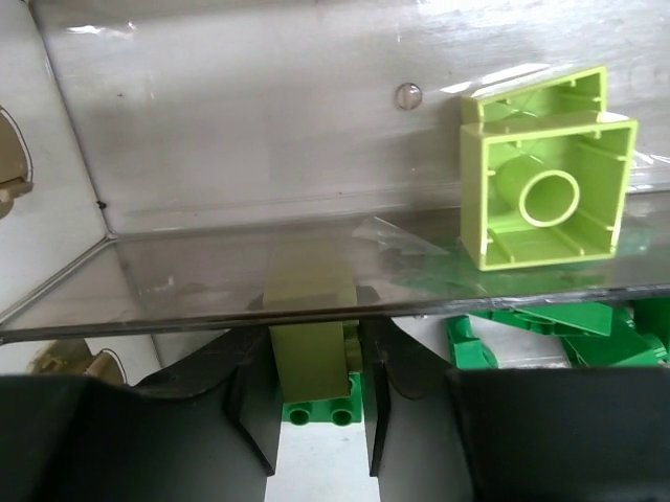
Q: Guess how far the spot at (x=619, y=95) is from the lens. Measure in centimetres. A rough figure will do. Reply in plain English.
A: The spot at (x=619, y=95) sits 13 cm from the camera.
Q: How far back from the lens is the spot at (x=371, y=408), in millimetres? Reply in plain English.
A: In this image, the depth of the spot at (x=371, y=408) is roughly 86 mm.
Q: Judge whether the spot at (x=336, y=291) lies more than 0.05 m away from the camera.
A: Yes
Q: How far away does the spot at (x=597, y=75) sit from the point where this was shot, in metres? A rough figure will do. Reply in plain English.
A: The range from the camera to the spot at (x=597, y=75) is 0.10 m.
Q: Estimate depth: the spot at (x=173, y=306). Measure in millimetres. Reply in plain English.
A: The distance from the camera to the spot at (x=173, y=306) is 106 mm.
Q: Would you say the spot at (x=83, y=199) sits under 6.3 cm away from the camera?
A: No
